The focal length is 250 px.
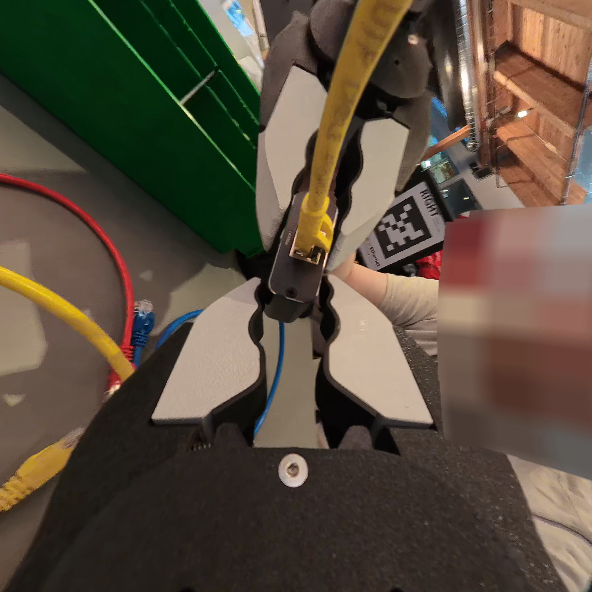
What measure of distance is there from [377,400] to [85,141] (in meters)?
0.31

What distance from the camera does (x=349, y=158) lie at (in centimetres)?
13.9

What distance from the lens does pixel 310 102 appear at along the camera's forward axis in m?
0.12

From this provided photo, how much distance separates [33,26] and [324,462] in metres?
0.30

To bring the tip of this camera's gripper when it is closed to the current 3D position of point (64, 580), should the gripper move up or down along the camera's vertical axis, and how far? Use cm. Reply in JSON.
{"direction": "down", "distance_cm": 5.1}

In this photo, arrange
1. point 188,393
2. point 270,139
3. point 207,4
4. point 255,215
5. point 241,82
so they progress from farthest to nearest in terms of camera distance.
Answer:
point 207,4 → point 241,82 → point 255,215 → point 270,139 → point 188,393

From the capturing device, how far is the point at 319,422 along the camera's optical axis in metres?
0.46

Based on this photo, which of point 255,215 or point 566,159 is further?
point 566,159

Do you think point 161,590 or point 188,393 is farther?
point 188,393

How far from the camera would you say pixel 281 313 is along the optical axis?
4.90 inches

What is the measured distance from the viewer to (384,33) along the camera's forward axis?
1.80 inches

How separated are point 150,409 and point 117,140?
0.26m

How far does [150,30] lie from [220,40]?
0.08m

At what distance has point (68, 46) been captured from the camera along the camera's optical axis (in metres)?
0.17

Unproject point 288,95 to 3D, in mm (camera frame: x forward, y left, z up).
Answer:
(122, 4, 98)

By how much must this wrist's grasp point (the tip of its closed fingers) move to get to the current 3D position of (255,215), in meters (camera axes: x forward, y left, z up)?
(0.123, 0.043, 0.078)

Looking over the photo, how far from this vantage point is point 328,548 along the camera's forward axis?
0.04m

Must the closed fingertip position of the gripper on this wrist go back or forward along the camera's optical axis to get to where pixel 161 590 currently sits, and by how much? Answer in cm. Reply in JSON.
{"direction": "back", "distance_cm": 10.8}

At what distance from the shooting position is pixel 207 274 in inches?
11.59

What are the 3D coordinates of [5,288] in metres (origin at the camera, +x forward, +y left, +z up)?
(0.152, 0.178, 0.004)

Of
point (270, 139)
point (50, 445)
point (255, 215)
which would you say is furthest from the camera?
point (255, 215)

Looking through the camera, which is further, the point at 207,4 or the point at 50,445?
the point at 207,4

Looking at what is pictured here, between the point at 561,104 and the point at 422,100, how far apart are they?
5.68 metres

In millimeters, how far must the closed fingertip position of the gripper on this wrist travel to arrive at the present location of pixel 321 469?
104

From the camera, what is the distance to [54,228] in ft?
0.60

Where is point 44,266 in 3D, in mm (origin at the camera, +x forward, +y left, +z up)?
(172, 174, 20)

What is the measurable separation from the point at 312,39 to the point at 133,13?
32.2 centimetres
